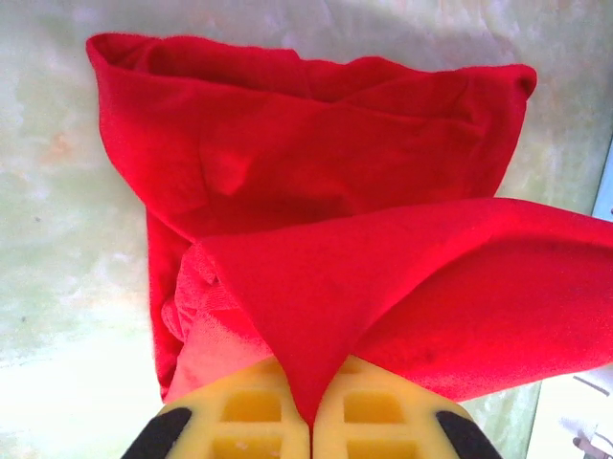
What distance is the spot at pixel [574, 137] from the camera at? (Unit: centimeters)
Roughly 35.9 centimeters.
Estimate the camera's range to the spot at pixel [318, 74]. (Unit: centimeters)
Approximately 19.9 centimeters.
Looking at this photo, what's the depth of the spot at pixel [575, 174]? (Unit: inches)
About 14.7 inches.
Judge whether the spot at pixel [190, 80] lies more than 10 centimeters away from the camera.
yep
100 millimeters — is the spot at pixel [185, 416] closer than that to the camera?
yep
